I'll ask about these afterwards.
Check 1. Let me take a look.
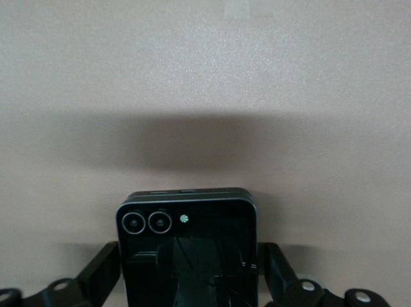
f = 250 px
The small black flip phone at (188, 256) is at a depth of 13 cm.
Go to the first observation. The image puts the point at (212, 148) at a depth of 13 cm.
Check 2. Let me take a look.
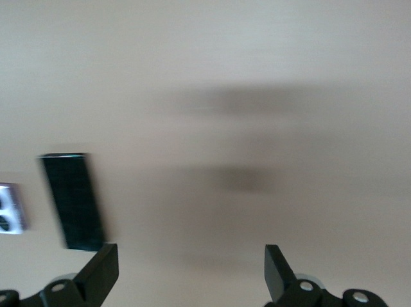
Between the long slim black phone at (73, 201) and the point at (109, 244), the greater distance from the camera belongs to the long slim black phone at (73, 201).
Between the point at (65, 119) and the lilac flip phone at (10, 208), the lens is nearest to the point at (65, 119).
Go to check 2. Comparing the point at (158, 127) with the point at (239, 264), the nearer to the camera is the point at (158, 127).
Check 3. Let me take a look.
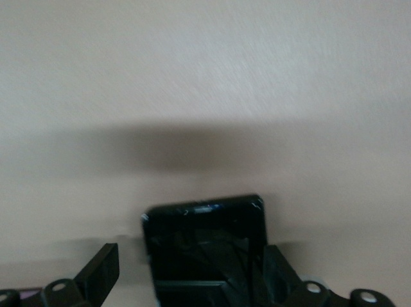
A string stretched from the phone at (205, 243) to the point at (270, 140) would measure 7 cm.
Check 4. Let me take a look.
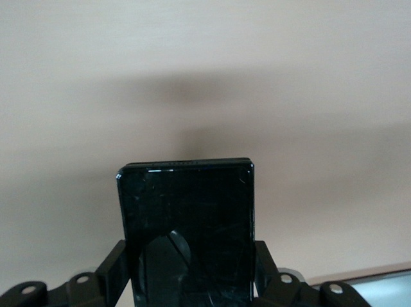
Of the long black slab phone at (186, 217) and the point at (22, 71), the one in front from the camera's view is the long black slab phone at (186, 217).
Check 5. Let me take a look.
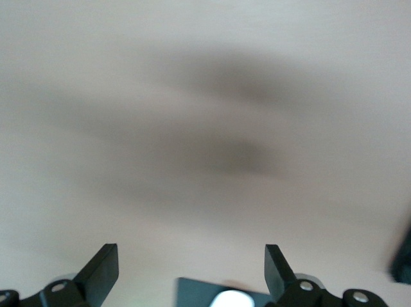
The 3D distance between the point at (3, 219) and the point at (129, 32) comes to 37 cm.
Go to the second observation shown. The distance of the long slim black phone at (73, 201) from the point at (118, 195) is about 7 cm.
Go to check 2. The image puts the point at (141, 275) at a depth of 39 cm.
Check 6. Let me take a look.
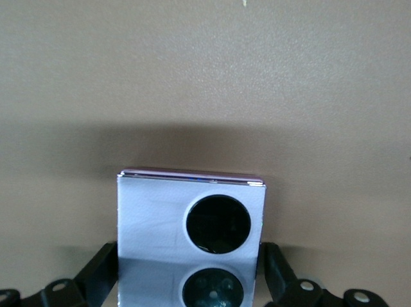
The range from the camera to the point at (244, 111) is 12 cm.
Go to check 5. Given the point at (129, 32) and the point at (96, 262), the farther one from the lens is the point at (129, 32).
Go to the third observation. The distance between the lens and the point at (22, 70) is 13 cm.
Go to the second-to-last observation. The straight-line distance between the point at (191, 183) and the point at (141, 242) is 14 cm.
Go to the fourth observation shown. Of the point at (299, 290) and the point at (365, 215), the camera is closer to the point at (299, 290).
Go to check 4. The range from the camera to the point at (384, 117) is 28 cm.
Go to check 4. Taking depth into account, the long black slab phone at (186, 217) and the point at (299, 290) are 6 cm apart.
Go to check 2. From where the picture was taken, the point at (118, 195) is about 35 cm away.
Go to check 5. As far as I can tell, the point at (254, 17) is 22 cm from the camera.
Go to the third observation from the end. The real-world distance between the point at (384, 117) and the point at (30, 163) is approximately 39 cm.
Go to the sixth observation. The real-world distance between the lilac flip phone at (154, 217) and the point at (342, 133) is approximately 10 cm.
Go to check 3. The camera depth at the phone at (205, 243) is 14 cm.
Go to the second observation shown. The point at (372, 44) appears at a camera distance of 23 cm.
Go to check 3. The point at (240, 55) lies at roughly 13 cm from the camera.
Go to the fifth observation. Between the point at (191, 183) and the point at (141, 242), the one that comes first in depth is the point at (191, 183).
